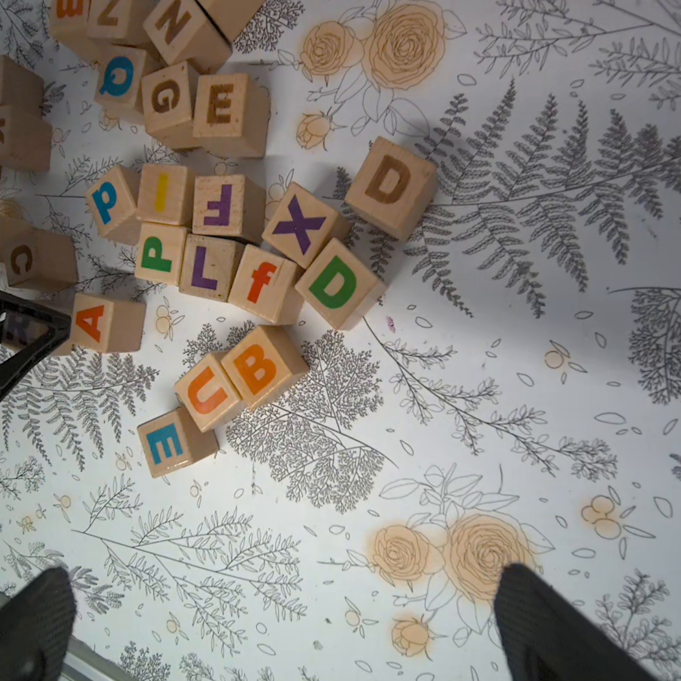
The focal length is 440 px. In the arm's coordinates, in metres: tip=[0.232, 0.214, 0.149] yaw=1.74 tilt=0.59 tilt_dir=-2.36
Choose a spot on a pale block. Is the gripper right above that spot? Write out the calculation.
Pale block: pixel (267, 364)
Spot straight below the gripper: (380, 449)
Offset right in the picture: about -0.051 m
Offset up in the picture: about 0.041 m
Picture right, in the arm's axes = (cos(yaw), sin(yaw)) = (cos(1.74), sin(1.74)) = (-0.168, 0.986)
Picture up, in the arm's axes = (-sin(yaw), cos(yaw)) = (-0.986, -0.168)
Move = offset right * picture right + offset up * picture up = -0.051 * (-0.168, 0.986) + 0.041 * (-0.986, -0.168) = (-0.032, -0.057) m
Goal = tip + move = (0.232, 0.214) + (-0.032, -0.057) = (0.200, 0.157) m
Length of the move = sqrt((-0.032)^2 + (-0.057)^2) = 0.065 m
Lined up (within 0.02 m)? 0.065 >= 0.02, so no
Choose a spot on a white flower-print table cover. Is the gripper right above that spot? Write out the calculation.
White flower-print table cover: pixel (603, 399)
Spot straight below the gripper: (380, 449)
Offset right in the picture: about 0.096 m
Offset up in the picture: about 0.028 m
Picture right, in the arm's axes = (cos(yaw), sin(yaw)) = (cos(1.74), sin(1.74)) = (-0.168, 0.986)
Picture up, in the arm's axes = (-sin(yaw), cos(yaw)) = (-0.986, -0.168)
Move = offset right * picture right + offset up * picture up = 0.096 * (-0.168, 0.986) + 0.028 * (-0.986, -0.168) = (-0.044, 0.090) m
Goal = tip + move = (0.232, 0.214) + (-0.044, 0.090) = (0.188, 0.304) m
Length of the move = sqrt((-0.044)^2 + 0.090^2) = 0.100 m
Lined up (within 0.02 m)? 0.100 >= 0.02, so no
